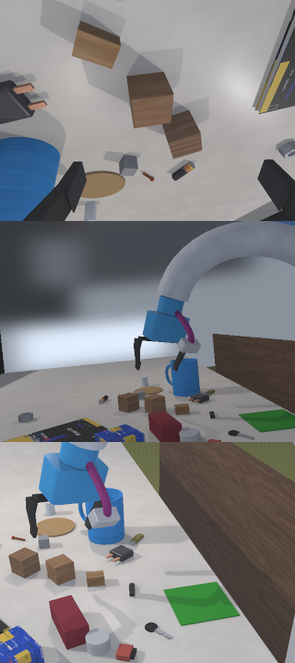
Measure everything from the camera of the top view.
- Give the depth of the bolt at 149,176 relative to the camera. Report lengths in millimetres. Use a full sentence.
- The distance between the lens and the bolt at 149,176 is 342 millimetres.
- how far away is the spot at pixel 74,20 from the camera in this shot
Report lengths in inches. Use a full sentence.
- The camera is separated from the spot at pixel 74,20 by 5.6 inches.
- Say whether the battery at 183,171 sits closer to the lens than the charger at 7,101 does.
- no
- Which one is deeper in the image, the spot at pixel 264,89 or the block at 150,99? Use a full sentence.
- Comparing the spot at pixel 264,89 and the block at 150,99, the more distant object is the spot at pixel 264,89.
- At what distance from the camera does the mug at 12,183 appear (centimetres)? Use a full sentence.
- The estimated depth of the mug at 12,183 from the camera is 18.2 centimetres.
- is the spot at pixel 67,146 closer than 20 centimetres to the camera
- no
